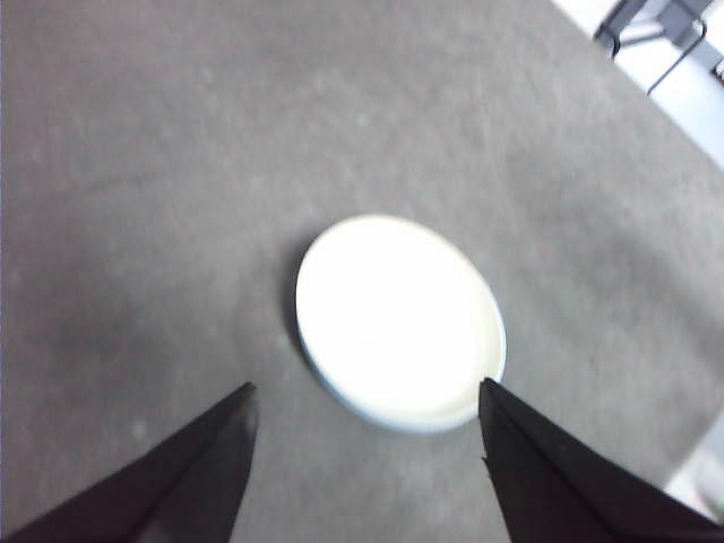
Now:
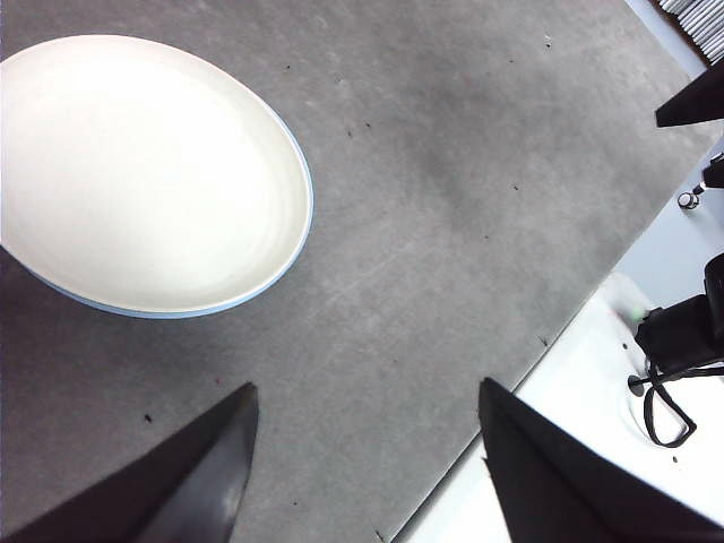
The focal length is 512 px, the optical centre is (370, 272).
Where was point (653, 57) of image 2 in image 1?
out of view
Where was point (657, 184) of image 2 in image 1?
out of view
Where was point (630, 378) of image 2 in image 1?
out of view
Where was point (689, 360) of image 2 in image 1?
out of view
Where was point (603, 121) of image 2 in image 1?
[686, 285]
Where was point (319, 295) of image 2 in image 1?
[398, 482]
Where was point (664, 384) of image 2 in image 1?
out of view
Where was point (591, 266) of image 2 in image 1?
[672, 447]
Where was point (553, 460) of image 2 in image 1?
on the gripper
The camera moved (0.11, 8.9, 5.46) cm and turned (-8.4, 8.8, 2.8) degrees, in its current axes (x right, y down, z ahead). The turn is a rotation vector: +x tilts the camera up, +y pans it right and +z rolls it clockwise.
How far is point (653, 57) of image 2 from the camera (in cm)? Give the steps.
In image 1: out of view, so can't triangulate
Depth by eye ≈ 78.9 cm
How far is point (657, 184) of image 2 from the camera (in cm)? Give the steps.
In image 1: out of view, so can't triangulate
Depth by eye ≈ 64.4 cm
